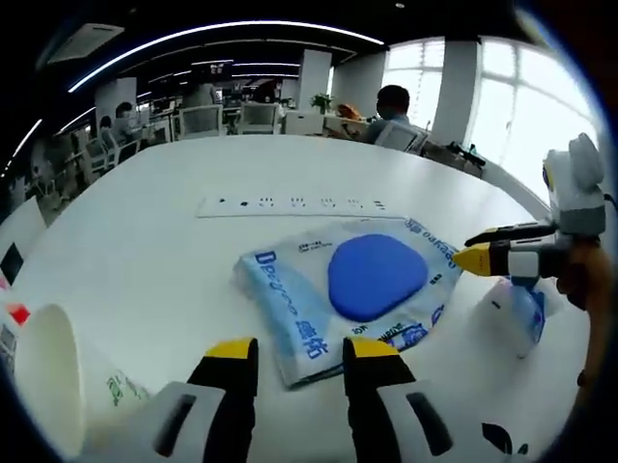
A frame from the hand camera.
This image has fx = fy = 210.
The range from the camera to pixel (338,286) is 156 mm.
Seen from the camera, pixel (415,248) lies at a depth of 204 mm.
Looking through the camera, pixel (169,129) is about 2409 mm away.
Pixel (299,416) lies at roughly 89 mm from the camera.
